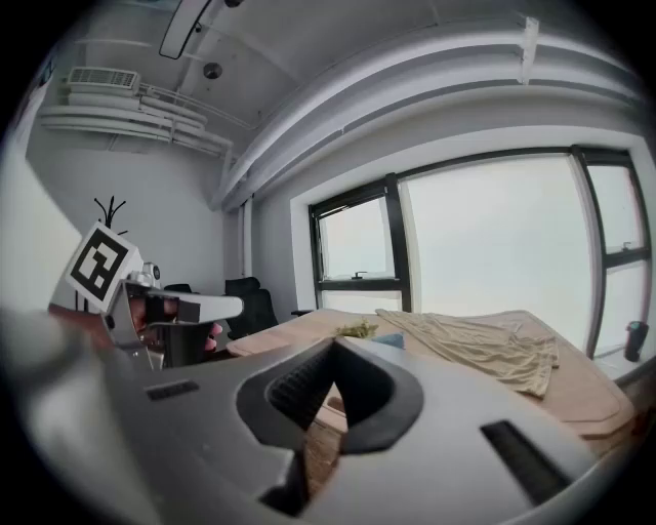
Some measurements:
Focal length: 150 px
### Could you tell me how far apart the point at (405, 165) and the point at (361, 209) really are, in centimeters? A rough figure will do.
55 centimeters

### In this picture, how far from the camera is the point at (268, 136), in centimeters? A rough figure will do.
The depth is 87 centimeters.

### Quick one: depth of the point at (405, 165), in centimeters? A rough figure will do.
Around 102 centimeters.

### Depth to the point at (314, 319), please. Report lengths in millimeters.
Approximately 999 millimeters.

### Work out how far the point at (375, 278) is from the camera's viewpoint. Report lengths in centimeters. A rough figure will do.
131 centimeters or so.

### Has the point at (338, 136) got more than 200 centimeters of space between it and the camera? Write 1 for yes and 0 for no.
0

